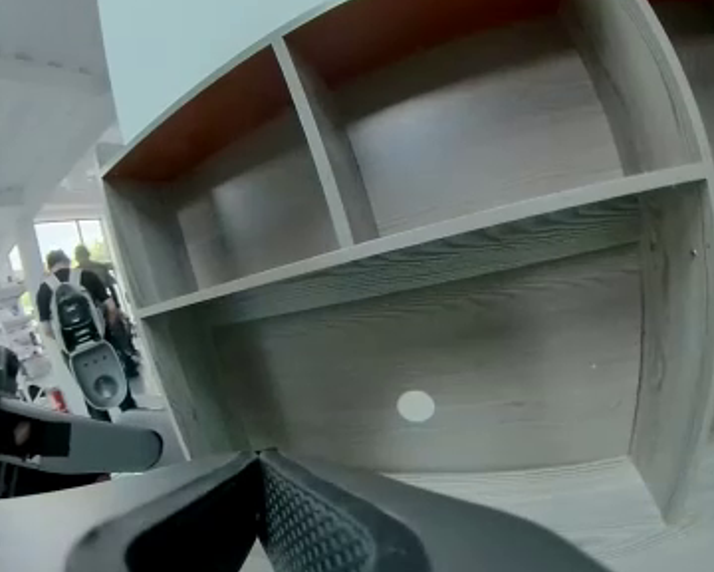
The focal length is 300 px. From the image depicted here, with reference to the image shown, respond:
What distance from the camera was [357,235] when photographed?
0.890 feet

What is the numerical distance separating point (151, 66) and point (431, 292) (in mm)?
609

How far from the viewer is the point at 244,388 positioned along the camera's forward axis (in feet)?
1.547

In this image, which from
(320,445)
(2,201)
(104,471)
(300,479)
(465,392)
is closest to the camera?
(300,479)

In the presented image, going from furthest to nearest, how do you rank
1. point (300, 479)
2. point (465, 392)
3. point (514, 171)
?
1. point (465, 392)
2. point (514, 171)
3. point (300, 479)

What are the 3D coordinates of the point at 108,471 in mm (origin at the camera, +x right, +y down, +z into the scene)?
(-135, 110, 114)

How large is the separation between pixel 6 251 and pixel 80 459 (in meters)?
4.496

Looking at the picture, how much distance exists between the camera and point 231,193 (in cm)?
41.6

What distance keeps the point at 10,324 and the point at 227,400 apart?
4116 mm

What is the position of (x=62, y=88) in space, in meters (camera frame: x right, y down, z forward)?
(-1.950, -1.498, 1.231)

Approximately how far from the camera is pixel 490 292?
362 millimetres

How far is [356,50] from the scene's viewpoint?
29.1 cm

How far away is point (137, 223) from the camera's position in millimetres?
357

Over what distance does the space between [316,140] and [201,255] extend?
1.026ft

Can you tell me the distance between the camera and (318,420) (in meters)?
0.450

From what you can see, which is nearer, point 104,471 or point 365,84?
point 104,471

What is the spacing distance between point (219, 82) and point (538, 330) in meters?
0.451

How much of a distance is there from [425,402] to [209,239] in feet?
1.335

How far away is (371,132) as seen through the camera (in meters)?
0.359

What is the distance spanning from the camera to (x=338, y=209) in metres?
0.247

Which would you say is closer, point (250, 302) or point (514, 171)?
point (514, 171)

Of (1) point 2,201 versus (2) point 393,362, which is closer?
(2) point 393,362

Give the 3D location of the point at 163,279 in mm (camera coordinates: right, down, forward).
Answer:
(-288, -13, 387)
